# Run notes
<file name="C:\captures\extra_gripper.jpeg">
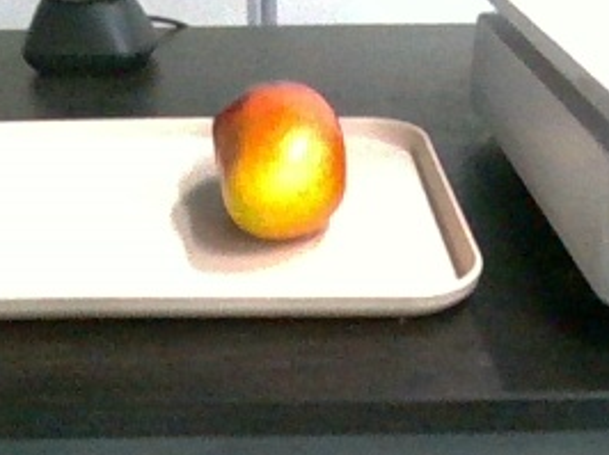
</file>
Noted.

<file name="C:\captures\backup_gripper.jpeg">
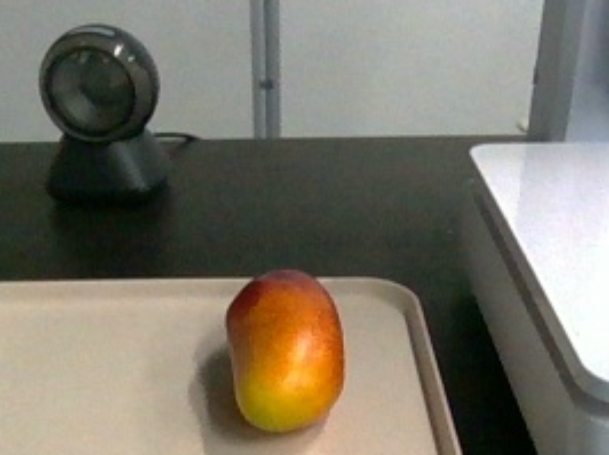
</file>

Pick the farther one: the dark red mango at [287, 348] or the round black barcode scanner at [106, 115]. The round black barcode scanner.
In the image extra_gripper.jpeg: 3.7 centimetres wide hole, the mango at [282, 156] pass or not No.
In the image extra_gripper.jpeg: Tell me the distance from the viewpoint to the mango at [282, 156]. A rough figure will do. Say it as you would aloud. Thirty-nine centimetres.
